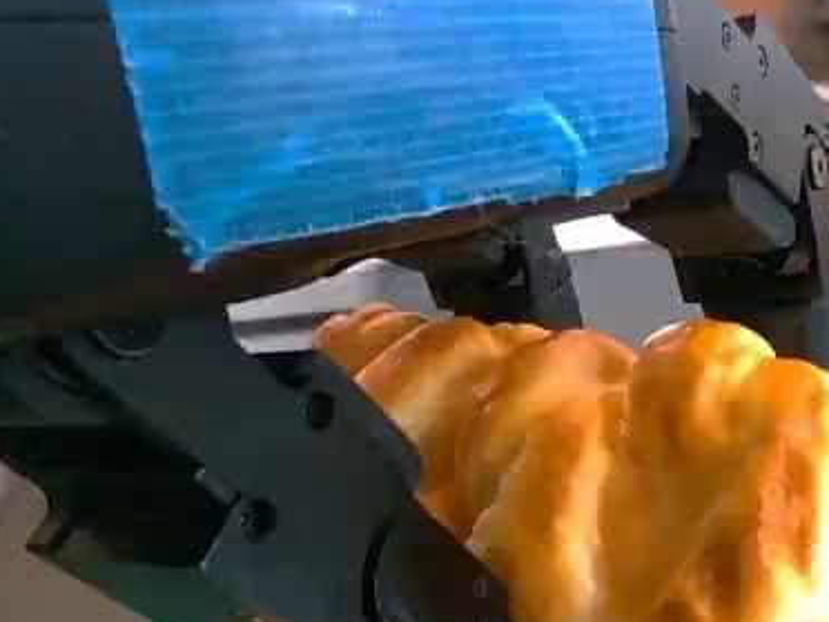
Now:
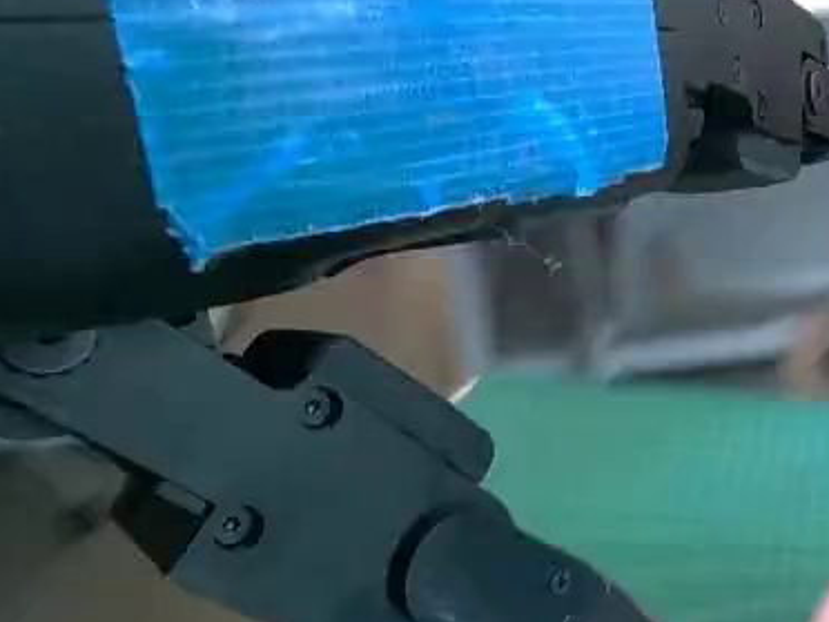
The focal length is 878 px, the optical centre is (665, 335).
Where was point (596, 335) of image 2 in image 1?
hidden
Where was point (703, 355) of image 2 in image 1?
hidden
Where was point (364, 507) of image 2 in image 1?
on the gripper
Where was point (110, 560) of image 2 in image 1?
out of view
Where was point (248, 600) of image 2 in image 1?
on the gripper
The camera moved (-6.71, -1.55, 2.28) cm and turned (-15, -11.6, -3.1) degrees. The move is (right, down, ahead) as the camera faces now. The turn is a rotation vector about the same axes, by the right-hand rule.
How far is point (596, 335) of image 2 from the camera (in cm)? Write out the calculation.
In image 1: hidden, so can't triangulate
Depth by eye ~ 116.0 cm
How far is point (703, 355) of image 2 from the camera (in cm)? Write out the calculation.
In image 1: hidden, so can't triangulate
Depth by eye ~ 159.3 cm
